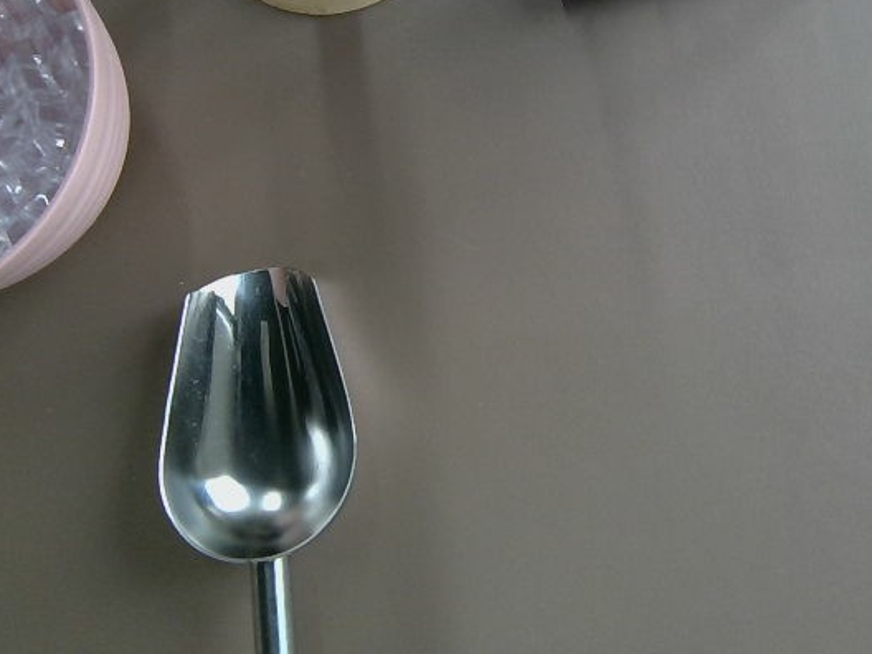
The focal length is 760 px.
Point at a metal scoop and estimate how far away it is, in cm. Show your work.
Position in the image: (256, 448)
Opposite edges: (161, 445), (352, 472)
Size in pixels = √((352 − 161)² + (472 − 445)²) = 193 px
True size ≈ 9.8 cm
Distance from the camera = focal length × true size / size in pixels = 760 × 9.8 / 193 = 38.6 cm
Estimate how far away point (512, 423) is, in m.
0.404
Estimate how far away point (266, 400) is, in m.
0.396
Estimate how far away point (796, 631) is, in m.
0.384
